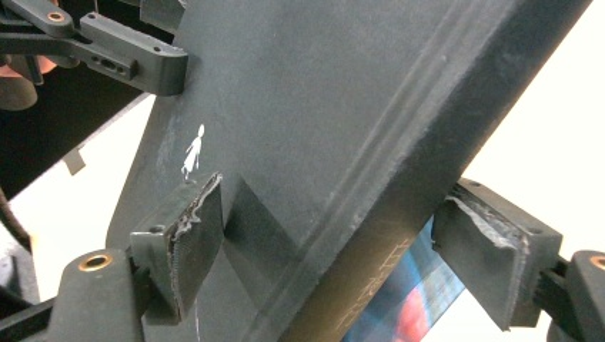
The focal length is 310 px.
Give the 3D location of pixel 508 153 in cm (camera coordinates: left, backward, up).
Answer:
(-14.8, -22.0, 1.3)

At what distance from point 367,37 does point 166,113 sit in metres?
0.12

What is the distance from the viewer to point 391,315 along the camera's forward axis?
15.8 centimetres

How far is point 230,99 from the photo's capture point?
3.96 inches

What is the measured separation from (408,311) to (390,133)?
0.441 feet

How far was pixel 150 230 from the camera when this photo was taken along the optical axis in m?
0.06

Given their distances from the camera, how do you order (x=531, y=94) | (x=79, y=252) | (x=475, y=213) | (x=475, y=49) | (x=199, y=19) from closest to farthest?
1. (x=475, y=49)
2. (x=475, y=213)
3. (x=199, y=19)
4. (x=531, y=94)
5. (x=79, y=252)

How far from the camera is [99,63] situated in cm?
12.7

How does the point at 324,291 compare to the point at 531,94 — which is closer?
the point at 324,291

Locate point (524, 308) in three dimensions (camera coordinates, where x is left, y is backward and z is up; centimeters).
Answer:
(-4.5, -6.2, -2.8)

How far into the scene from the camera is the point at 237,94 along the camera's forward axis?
0.10 metres

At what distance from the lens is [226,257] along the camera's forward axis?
0.09 meters

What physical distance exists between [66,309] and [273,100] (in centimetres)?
6.2

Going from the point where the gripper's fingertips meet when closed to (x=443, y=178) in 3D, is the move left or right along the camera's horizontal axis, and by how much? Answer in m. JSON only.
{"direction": "right", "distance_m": 0.018}

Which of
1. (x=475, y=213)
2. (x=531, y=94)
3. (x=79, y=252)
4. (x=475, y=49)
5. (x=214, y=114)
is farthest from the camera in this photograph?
(x=79, y=252)

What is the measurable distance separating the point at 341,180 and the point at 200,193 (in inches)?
1.40

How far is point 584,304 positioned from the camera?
0.165ft

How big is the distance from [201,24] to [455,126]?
4.82 inches

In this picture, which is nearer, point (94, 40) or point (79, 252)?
point (94, 40)

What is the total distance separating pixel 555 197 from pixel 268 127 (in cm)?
20.5

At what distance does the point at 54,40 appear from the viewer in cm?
11.8

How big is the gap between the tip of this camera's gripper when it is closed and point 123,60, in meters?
0.10

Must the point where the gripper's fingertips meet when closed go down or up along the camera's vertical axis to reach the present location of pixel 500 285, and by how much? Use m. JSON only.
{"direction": "down", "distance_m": 0.017}

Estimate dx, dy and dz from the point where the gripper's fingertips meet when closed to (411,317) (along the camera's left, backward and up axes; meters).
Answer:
(-0.047, -0.045, -0.068)

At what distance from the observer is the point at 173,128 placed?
145 millimetres

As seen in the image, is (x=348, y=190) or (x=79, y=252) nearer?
(x=348, y=190)

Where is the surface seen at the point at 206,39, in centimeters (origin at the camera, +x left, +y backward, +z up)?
(4.1, -13.3, 5.7)
